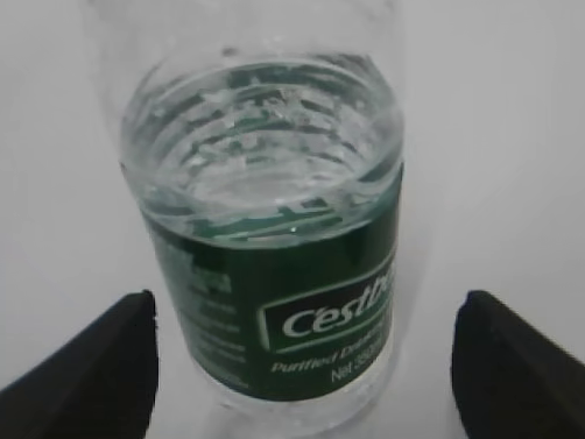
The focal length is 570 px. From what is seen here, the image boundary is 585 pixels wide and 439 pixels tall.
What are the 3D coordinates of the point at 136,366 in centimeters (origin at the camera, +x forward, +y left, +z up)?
(10.8, 2.9, -2.7)

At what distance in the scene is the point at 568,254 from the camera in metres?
0.20

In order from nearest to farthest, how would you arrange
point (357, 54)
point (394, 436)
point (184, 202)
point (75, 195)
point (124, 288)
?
point (184, 202) < point (394, 436) < point (124, 288) < point (75, 195) < point (357, 54)

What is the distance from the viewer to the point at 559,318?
182mm

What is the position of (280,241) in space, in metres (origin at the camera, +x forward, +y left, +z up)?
(0.106, 0.002, -0.004)

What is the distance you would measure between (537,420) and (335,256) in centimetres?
4.4

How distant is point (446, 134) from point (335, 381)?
0.15m

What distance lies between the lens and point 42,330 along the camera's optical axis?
0.659 feet

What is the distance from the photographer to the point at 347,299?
120 millimetres

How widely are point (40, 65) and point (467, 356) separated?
315 millimetres

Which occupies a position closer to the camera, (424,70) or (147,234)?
(147,234)

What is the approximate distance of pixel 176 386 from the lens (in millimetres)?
180

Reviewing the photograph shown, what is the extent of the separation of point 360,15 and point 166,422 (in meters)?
0.26

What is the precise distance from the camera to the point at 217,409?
6.81 inches

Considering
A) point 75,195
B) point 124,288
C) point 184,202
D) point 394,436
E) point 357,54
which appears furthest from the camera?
point 357,54

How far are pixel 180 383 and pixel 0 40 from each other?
0.29m

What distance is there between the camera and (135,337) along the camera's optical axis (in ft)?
0.35

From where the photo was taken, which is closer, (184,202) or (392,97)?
(184,202)

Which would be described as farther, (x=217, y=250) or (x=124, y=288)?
(x=124, y=288)

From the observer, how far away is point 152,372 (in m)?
0.12

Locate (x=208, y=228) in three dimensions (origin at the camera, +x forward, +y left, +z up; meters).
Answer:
(0.107, 0.016, -0.002)

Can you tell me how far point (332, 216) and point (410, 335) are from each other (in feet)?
0.30

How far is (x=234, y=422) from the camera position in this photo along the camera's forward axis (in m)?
0.17
